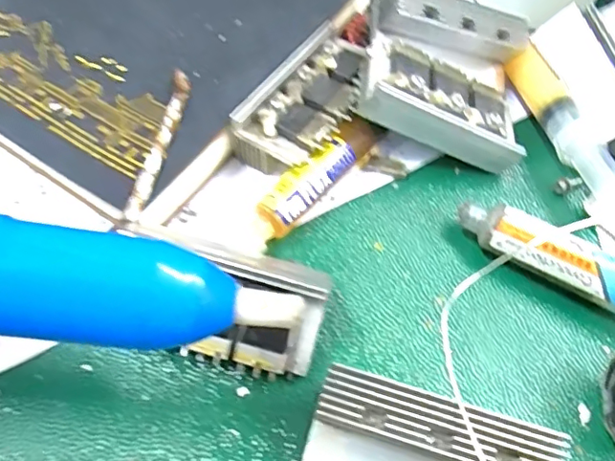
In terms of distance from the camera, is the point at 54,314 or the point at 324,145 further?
the point at 324,145

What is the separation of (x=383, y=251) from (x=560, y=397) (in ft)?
0.260

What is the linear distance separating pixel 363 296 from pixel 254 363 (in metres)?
0.048

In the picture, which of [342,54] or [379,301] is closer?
[379,301]

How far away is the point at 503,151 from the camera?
225 mm

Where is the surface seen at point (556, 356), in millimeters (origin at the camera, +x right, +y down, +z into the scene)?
(88, 45, 199)

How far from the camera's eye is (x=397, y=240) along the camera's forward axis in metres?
0.218

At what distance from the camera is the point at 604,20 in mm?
264

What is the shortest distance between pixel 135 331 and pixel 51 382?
7.8 centimetres

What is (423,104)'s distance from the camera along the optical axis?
20.7 centimetres

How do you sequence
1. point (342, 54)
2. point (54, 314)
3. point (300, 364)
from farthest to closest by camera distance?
1. point (342, 54)
2. point (300, 364)
3. point (54, 314)

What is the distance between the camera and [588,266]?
0.195 meters

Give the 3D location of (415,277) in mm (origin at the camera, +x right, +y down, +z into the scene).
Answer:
(41, 18, 211)

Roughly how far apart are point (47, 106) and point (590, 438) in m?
0.231

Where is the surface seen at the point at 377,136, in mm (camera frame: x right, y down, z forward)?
(29, -40, 235)

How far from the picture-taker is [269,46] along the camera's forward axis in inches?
9.50

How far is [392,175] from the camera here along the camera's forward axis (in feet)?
0.760

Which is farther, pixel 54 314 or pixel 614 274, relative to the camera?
pixel 614 274

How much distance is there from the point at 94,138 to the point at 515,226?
0.528ft

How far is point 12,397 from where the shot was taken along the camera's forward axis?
179mm

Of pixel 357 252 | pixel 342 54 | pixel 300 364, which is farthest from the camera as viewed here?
pixel 342 54

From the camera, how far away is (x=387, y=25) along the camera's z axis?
224 mm

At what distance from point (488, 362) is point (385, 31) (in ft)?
0.440
